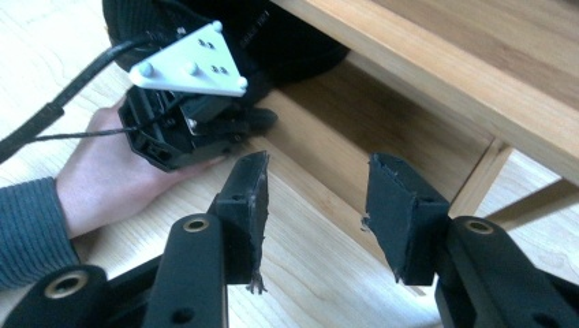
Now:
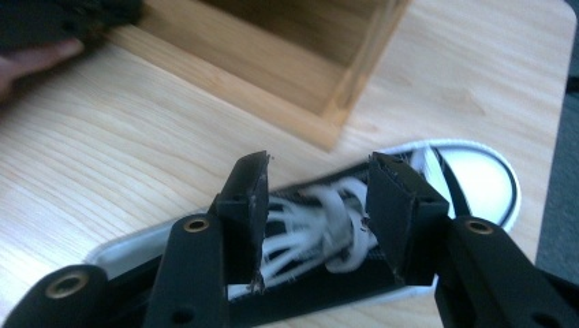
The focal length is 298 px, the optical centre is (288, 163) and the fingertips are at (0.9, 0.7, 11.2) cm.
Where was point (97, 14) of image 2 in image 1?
[245, 135]
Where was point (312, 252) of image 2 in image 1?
out of view
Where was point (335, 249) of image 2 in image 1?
out of view
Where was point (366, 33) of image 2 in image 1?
[468, 177]
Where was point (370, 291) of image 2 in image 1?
out of view
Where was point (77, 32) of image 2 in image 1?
[230, 152]
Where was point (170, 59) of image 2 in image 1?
[290, 174]
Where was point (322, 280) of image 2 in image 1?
out of view
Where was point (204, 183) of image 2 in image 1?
[305, 302]
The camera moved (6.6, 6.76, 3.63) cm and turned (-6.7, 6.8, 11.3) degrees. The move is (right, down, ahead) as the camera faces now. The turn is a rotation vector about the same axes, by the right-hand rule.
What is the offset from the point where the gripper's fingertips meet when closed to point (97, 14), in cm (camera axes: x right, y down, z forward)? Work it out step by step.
Match in image 1: (245, 135)
Lens distortion: small
Without the rotation = (245, 135) rotated by (6.7, -6.8, -11.3) degrees = (199, 111)
Parallax in x = 199 - 97 = 102 px
Pixels from centre = 199 - 288 = -89 px
Depth = (focal length * move right - pixels from centre * move ahead) / parallax = (298 * 6.6 - (-89) * 3.63) / 102 = (1966.8 - (-323.07)) / 102 = 2289.87 / 102 = 22.4 cm
Right of the camera ≈ -14.5 cm
Down from the camera ≈ -11.3 cm
From the fingertips = (right, down, depth) - fingertips = (-14.5, -11.3, 22.4) - (0.9, 0.7, 11.2) = (-15.4, -12.0, 11.2) cm
Between the fingers? no
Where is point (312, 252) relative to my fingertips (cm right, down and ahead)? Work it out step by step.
Match in image 1: out of view, so can't triangulate
Depth ≈ 17.0 cm
Right of the camera = (x - centre x) * depth / focal length = (312 - 288) * 17.0 / 298 = 1.4 cm
Down from the camera = (y - centre y) * depth / focal length = (252 - 163) * 17.0 / 298 = 5.1 cm
From the fingertips = (right, down, depth) - fingertips = (1.4, 5.1, 17.0) - (0.9, 0.7, 11.2) = (0.5, 4.4, 5.8) cm
Between the fingers? no
